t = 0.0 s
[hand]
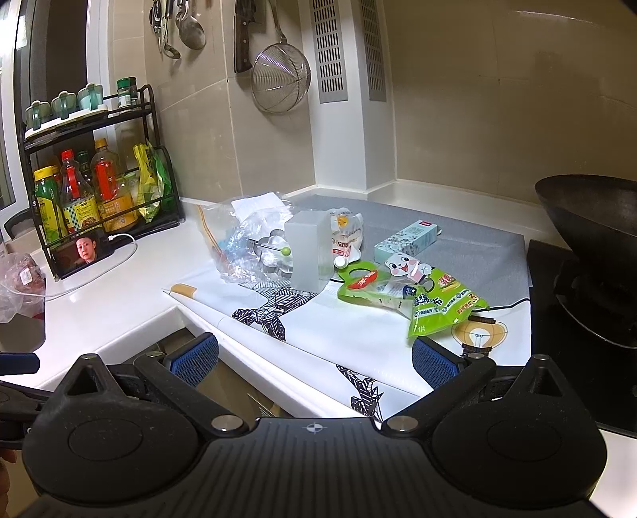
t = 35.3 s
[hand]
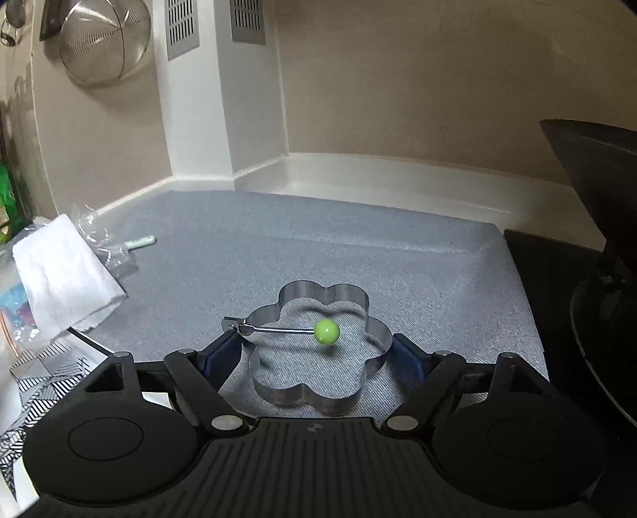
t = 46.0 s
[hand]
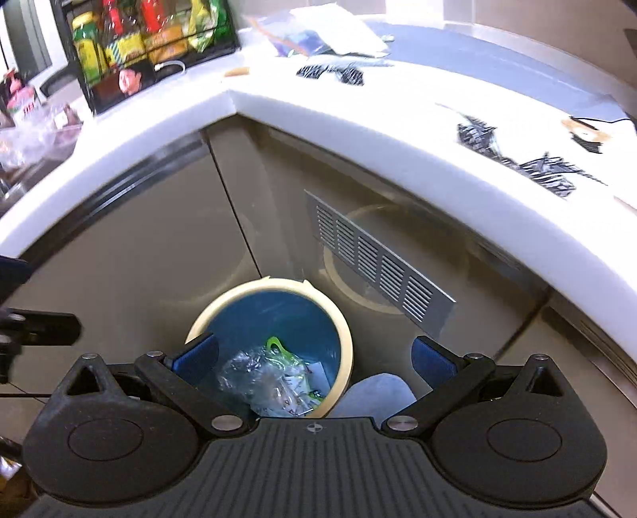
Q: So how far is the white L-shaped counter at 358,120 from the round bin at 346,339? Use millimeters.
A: 332 mm
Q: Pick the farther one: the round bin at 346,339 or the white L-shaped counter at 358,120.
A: The round bin
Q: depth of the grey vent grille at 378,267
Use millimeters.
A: 333 mm
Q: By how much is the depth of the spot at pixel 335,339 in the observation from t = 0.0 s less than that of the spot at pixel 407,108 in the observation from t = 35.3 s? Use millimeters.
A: 88 mm
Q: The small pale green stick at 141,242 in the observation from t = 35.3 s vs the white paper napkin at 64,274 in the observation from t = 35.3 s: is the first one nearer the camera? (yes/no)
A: No
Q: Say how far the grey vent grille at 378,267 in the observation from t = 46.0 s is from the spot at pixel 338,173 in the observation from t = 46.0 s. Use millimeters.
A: 115 mm
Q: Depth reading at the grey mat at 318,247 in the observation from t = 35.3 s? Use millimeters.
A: 301 mm
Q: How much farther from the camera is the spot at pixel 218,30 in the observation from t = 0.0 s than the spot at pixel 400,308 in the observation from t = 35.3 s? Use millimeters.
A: 223 mm
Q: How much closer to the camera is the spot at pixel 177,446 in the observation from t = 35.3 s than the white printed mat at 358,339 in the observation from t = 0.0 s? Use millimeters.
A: 254 mm
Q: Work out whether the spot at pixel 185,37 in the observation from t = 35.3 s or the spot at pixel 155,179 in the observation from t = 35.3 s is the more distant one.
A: The spot at pixel 155,179 in the observation from t = 35.3 s
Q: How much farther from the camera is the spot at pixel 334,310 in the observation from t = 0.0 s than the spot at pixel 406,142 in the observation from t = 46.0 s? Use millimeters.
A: 181 mm
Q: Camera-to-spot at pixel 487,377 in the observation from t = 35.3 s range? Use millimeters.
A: 79 mm
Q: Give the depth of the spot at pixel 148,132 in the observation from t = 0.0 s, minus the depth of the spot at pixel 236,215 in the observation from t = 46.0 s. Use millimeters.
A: 301 mm
